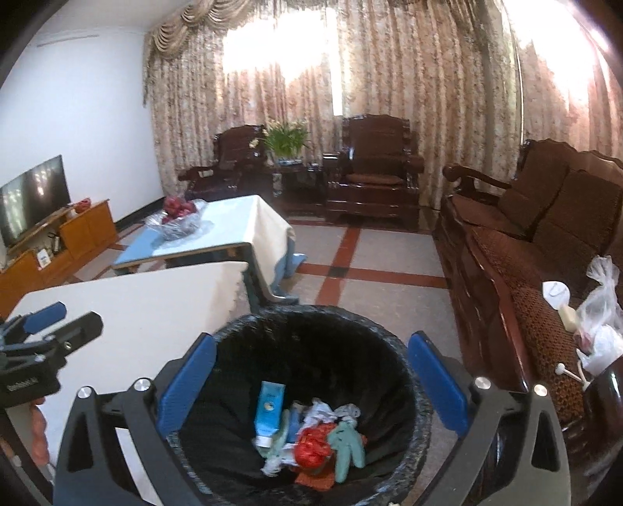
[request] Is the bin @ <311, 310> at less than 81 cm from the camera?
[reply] Yes.
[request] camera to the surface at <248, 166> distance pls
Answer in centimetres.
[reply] 230.8 cm.
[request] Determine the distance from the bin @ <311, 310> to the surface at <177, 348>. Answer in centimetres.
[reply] 25.2 cm.
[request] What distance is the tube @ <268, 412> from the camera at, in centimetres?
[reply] 38.4 cm.
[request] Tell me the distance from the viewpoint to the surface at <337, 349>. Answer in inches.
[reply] 15.1 in.
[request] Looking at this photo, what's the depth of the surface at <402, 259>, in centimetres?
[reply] 150.7 cm.
